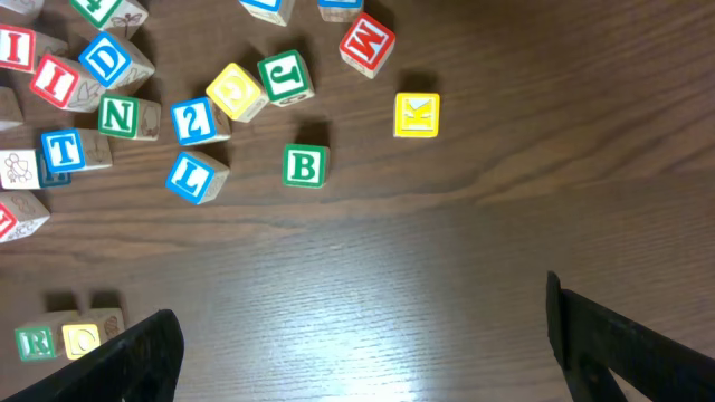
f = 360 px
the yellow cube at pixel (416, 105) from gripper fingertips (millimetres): 195
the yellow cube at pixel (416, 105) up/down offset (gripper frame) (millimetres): up 25
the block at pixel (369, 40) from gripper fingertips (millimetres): 214
